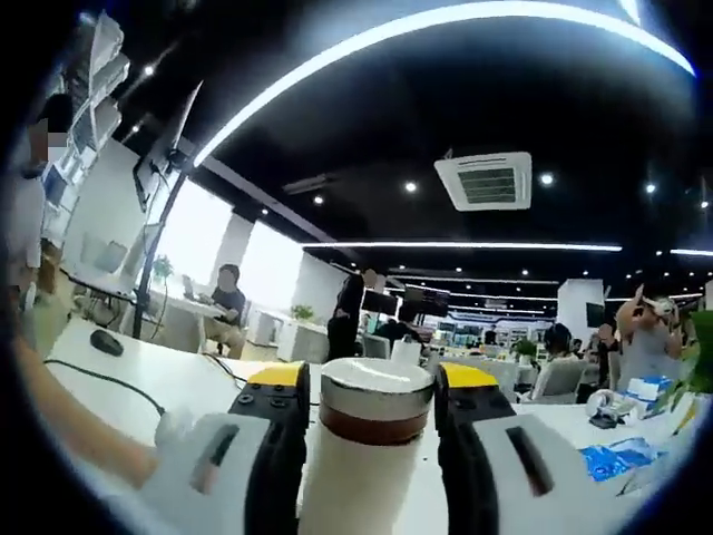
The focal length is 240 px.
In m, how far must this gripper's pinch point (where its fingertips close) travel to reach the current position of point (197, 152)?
0.997

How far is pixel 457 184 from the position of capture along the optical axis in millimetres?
2367

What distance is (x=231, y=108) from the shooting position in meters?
1.994

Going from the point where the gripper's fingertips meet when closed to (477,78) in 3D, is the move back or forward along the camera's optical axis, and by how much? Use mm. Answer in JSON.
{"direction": "forward", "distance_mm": 1248}

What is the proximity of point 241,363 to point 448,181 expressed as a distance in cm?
245.5

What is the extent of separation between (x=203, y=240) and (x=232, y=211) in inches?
35.37

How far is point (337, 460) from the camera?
80 millimetres

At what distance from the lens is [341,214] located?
4210 millimetres

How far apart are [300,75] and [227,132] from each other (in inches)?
48.46

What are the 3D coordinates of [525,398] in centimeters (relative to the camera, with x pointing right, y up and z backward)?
(114.9, -101.5, -122.8)

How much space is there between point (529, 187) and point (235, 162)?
13.544 ft

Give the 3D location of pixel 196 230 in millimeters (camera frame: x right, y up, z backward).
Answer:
(-3136, 554, -3427)

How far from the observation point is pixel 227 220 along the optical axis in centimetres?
403.8

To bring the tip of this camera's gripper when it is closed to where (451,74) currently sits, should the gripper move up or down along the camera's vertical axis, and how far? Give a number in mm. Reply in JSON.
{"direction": "up", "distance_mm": 1618}

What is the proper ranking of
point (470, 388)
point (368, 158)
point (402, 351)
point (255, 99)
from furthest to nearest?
1. point (368, 158)
2. point (255, 99)
3. point (402, 351)
4. point (470, 388)

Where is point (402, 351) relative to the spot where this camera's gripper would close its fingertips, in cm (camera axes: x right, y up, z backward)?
(9.5, -23.3, -57.7)

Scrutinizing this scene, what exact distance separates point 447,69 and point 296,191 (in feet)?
9.840

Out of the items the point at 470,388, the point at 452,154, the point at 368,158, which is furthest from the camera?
the point at 368,158

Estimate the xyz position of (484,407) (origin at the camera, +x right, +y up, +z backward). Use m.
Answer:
(0.041, -0.052, -0.064)

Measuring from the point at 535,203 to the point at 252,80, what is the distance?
3709 millimetres

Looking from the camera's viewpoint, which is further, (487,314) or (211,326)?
(487,314)

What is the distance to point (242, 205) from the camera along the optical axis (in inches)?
167.73

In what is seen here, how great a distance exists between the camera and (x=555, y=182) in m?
2.072

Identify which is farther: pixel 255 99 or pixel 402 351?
pixel 255 99

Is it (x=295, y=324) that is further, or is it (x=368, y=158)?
(x=295, y=324)

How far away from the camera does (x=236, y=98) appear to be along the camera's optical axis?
186.2cm

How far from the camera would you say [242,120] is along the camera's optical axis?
1.863 meters
